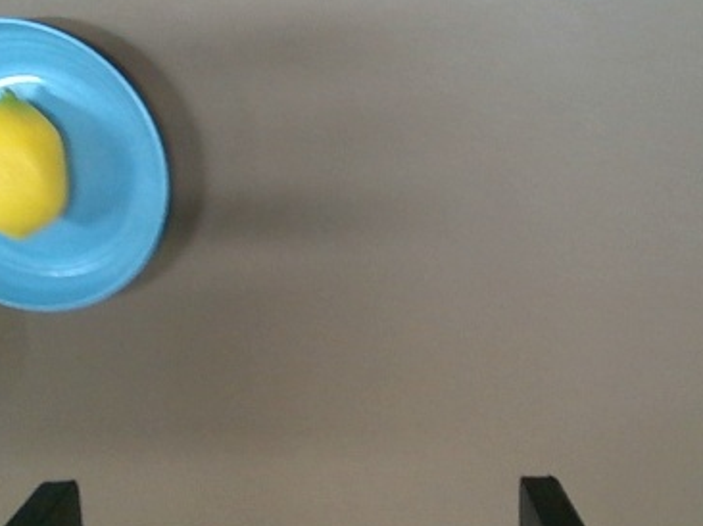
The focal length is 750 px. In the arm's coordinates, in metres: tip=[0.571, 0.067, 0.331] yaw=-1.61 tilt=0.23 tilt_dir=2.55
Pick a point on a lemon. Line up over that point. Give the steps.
Lemon: at (12, 152)
Going straight down, the gripper lands at: (394, 148)
Gap right in the picture ≈ -0.233 m
Gap up in the picture ≈ 0.007 m
Picture right, in the arm's axes = (cos(yaw), sin(yaw)) = (cos(-1.61), sin(-1.61)) = (-0.039, -0.999)
Picture up, in the arm's axes = (-sin(yaw), cos(yaw)) = (0.999, -0.039)
Move = gap right × picture right + gap up × picture up = -0.233 × (-0.039, -0.999) + 0.007 × (0.999, -0.039) = (0.016, 0.232) m
Goal = tip + move = (0.571, 0.067) + (0.016, 0.232) = (0.587, 0.299) m
Distance to move = √(0.016² + 0.232²) = 0.233 m
Lined up already (within 0.02 m)? 0.233 ≥ 0.02, so no
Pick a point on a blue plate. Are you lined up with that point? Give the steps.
Blue plate: at (72, 263)
Going straight down, the gripper lands at: (394, 148)
Gap right in the picture ≈ -0.227 m
Gap up in the picture ≈ -0.083 m
Picture right, in the arm's axes = (cos(yaw), sin(yaw)) = (cos(-1.61), sin(-1.61)) = (-0.039, -0.999)
Picture up, in the arm's axes = (-sin(yaw), cos(yaw)) = (0.999, -0.039)
Move = gap right × picture right + gap up × picture up = -0.227 × (-0.039, -0.999) + (-0.083) × (0.999, -0.039) = (-0.074, 0.230) m
Goal = tip + move = (0.571, 0.067) + (-0.074, 0.230) = (0.497, 0.297) m
Distance to move = √((-0.074)² + 0.230²) = 0.242 m
Lined up (within 0.02 m)? 0.242 ≥ 0.02, so no
